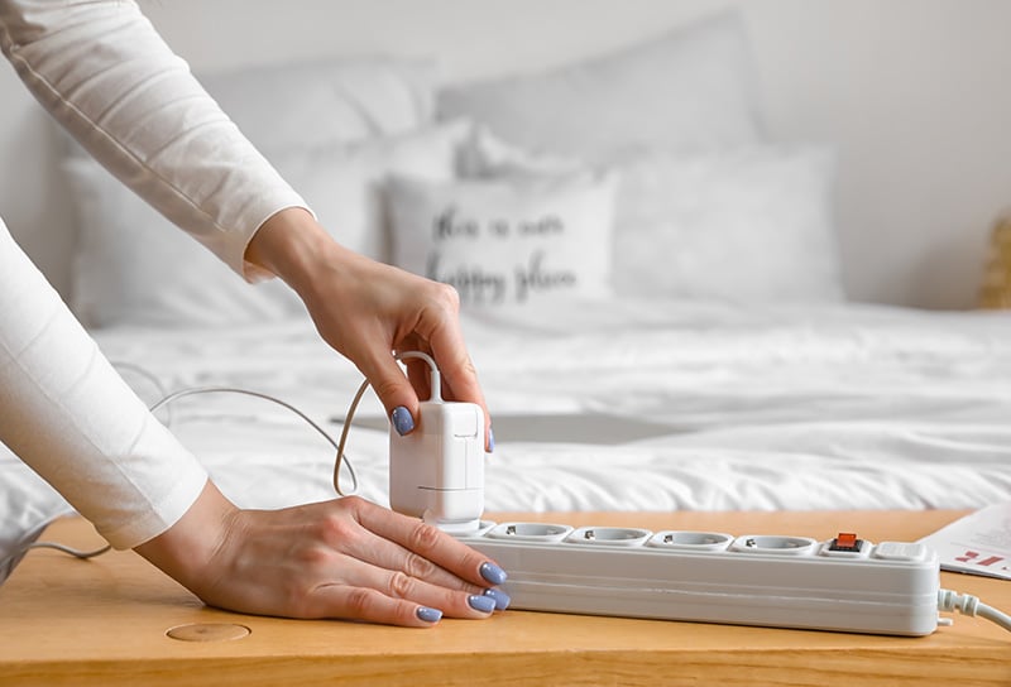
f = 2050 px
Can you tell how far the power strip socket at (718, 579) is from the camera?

Somewhere near 1.36 m.

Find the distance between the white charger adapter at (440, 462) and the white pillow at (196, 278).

1.78 m or so.

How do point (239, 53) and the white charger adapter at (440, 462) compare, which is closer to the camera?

The white charger adapter at (440, 462) is in front.

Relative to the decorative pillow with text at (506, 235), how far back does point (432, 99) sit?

0.50 m behind.

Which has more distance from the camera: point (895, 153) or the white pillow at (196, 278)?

Point (895, 153) lies farther out.

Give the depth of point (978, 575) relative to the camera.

About 1.47 m.

